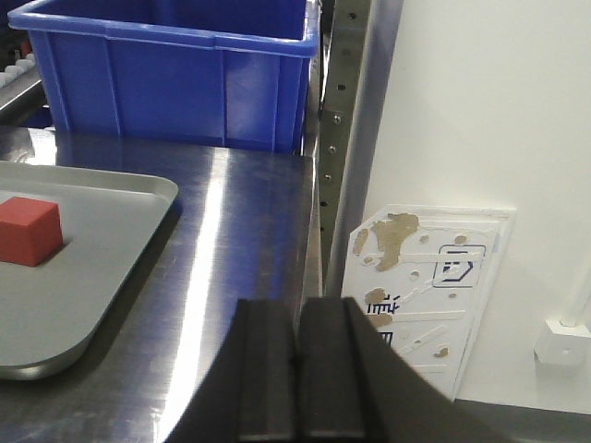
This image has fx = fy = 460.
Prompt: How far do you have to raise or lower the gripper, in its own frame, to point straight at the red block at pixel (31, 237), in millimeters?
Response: 65 millimeters down

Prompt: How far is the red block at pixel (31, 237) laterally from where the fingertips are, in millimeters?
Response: 181 millimeters to the left

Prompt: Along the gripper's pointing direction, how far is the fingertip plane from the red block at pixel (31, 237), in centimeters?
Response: 19.2 centimeters

